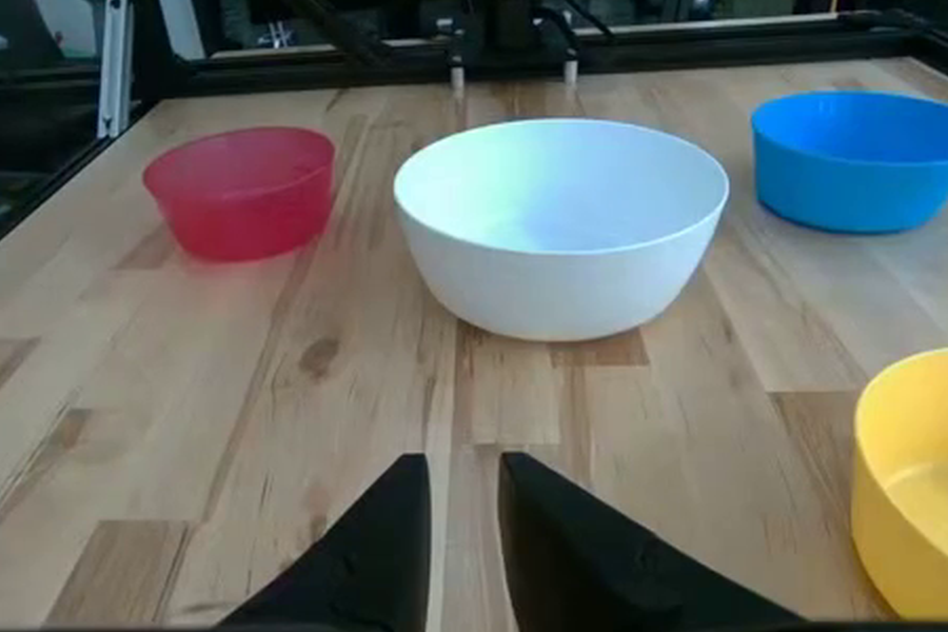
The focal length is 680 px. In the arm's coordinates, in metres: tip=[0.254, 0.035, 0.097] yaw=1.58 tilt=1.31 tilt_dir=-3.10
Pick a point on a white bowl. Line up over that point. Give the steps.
White bowl: at (565, 222)
Going straight down, the gripper lands: below the image
Error right in the image ≈ 0.078 m
Error up in the image ≈ 0.297 m
Image right, in the arm's axes = (cos(yaw), sin(yaw)) = (cos(1.58), sin(1.58)) = (-0.009, 1.000)
Image up, in the arm's axes = (-sin(yaw), cos(yaw)) = (-1.000, -0.009)
Move = error right · image right + error up · image up = 0.078 · (-0.009, 1.000) + 0.297 · (-1.000, -0.009) = (-0.298, 0.075) m
Target = tip + move = (0.254, 0.035) + (-0.298, 0.075) = (-0.044, 0.110) m
Distance to move = √((-0.298)² + 0.075²) = 0.307 m
Lined up already (within 0.02 m)? 0.307 ≥ 0.02, so no
